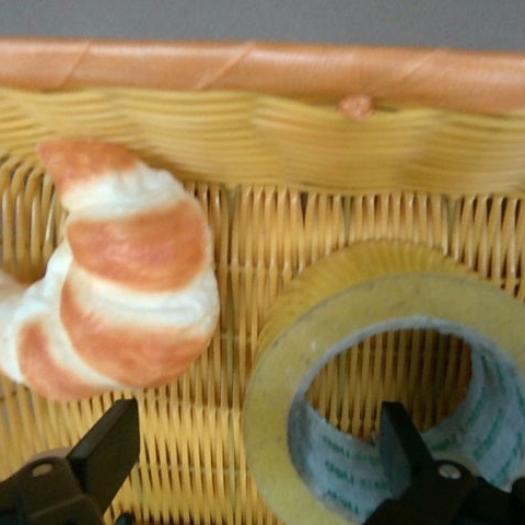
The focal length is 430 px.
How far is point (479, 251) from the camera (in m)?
0.17
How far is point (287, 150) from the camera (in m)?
0.14
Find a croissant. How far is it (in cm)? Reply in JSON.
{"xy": [108, 284], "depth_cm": 13.4}
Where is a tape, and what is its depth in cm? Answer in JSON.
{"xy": [412, 373], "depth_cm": 18.7}
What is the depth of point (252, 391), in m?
0.14
